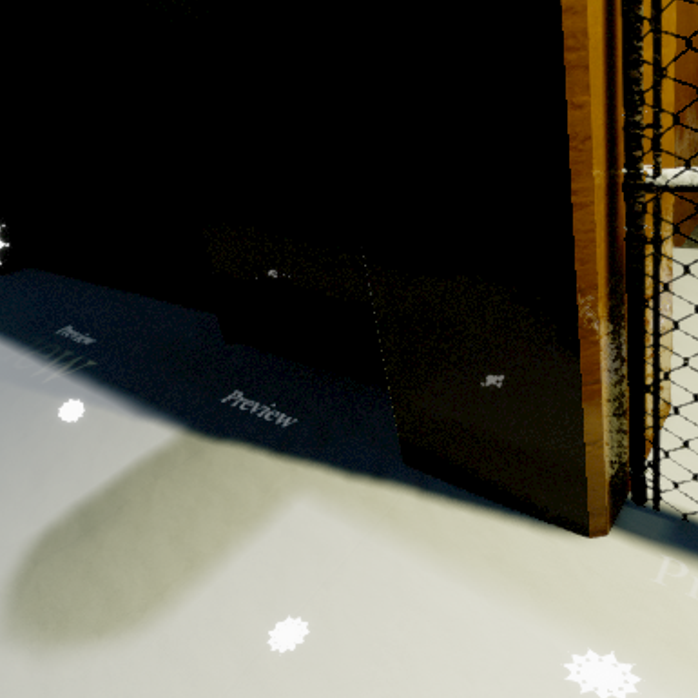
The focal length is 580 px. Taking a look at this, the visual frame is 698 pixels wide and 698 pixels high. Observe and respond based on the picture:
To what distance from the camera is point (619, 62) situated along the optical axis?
5.55 feet

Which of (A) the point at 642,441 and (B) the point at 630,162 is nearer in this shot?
(B) the point at 630,162

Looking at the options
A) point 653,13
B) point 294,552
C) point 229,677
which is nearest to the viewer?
point 653,13

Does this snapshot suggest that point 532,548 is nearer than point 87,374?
Yes

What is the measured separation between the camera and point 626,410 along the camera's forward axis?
232cm

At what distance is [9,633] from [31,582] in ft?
0.79

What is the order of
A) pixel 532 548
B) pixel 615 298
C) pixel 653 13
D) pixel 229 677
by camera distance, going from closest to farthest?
pixel 653 13
pixel 615 298
pixel 229 677
pixel 532 548

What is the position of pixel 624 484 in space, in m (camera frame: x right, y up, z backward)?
(1.12, -0.53, -2.45)

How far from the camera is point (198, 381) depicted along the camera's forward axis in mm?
4106

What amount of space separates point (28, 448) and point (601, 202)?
360 centimetres

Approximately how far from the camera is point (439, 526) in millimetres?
2575

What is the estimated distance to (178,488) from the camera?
313 cm

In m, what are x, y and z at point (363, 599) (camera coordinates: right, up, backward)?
(0.06, -0.92, -2.36)

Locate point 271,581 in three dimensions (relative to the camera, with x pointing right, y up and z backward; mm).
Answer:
(-316, -913, -2509)

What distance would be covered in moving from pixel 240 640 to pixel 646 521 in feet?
5.31

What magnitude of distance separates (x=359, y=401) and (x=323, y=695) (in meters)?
1.66

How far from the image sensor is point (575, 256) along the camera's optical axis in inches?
71.0

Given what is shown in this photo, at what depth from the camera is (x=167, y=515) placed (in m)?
2.97

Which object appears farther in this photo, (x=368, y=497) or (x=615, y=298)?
(x=368, y=497)

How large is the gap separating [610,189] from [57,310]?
5.72 meters

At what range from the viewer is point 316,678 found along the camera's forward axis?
2.13 m

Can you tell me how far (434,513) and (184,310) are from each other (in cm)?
348

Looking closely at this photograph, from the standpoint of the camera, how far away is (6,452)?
12.4 feet
